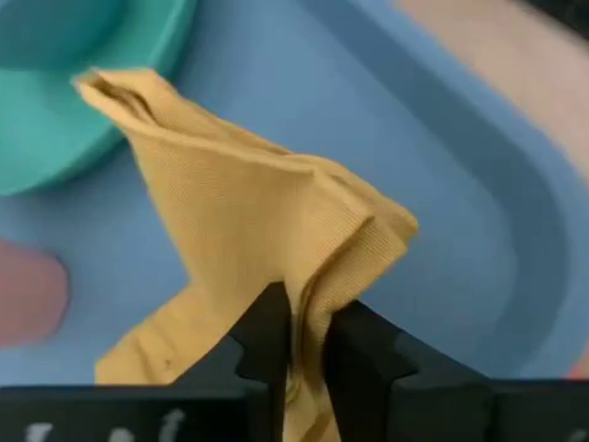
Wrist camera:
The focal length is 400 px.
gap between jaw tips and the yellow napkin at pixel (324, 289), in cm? 2.6 cm
